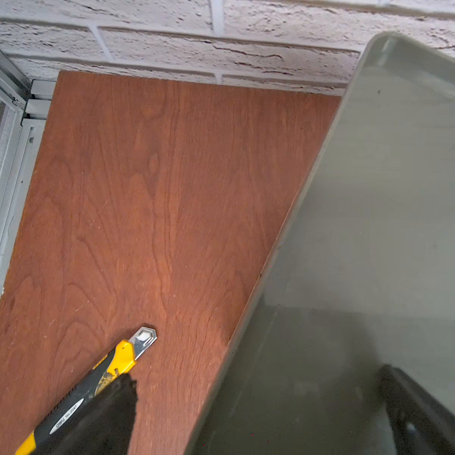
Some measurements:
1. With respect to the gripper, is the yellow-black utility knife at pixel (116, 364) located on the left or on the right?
left
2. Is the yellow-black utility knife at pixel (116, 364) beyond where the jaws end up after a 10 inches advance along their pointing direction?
no
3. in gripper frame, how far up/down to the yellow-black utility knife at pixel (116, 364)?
5.8 inches down
